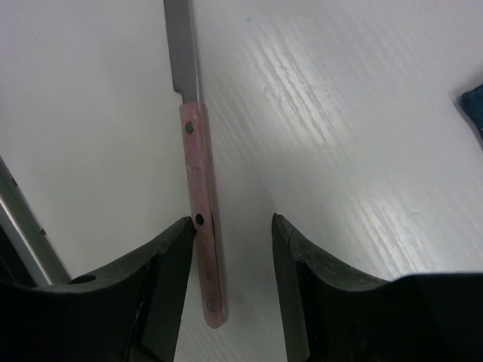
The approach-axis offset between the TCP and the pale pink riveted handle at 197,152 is 0.9 in.
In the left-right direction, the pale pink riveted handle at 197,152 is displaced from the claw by 0.7 in to the left.
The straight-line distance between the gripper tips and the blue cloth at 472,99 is 4.7 in.
